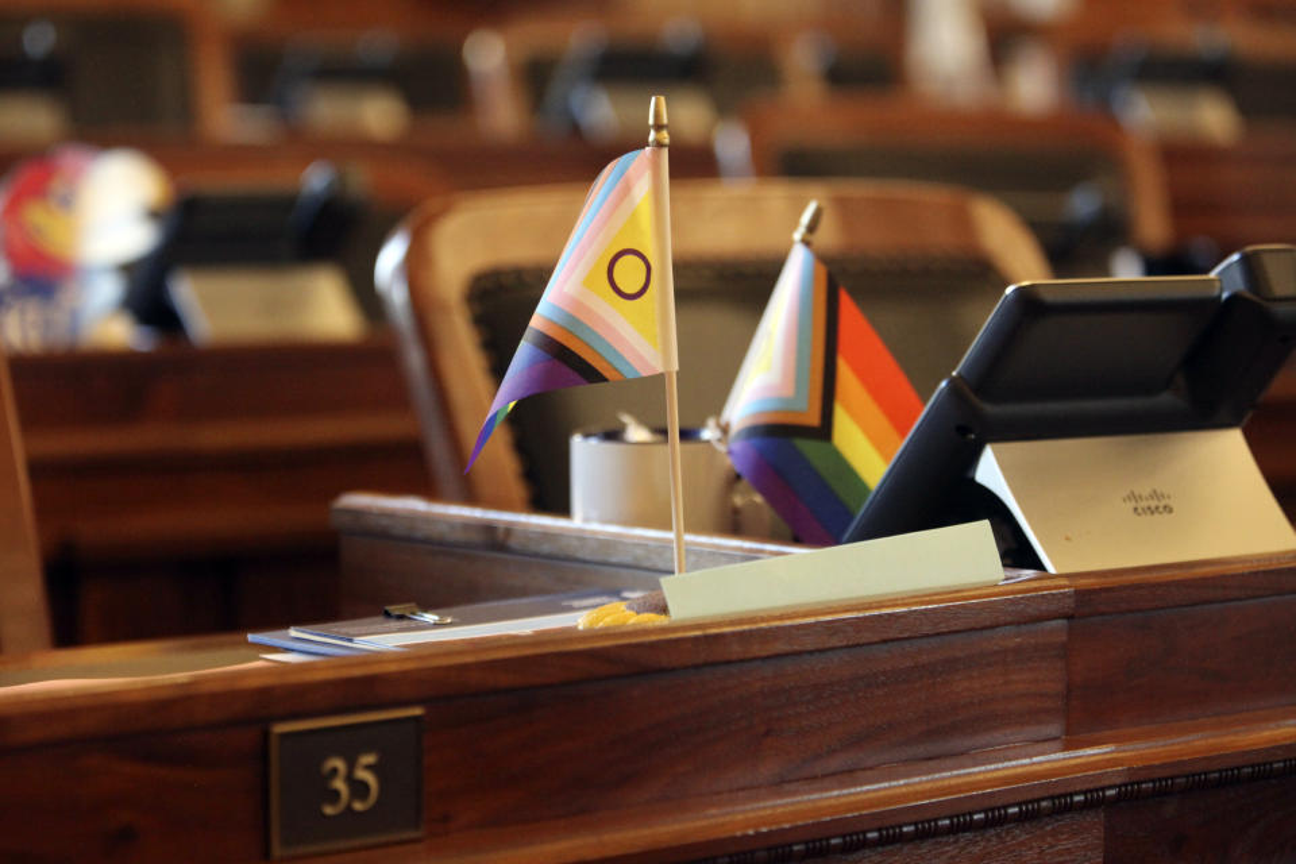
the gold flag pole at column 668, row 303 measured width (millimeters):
6
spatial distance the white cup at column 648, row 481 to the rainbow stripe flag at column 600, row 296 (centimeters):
29.7
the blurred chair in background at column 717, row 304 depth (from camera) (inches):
88.0
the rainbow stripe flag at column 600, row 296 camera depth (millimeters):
1448
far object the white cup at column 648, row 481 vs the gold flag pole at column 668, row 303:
white cup
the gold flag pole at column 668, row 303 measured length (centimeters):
25.3
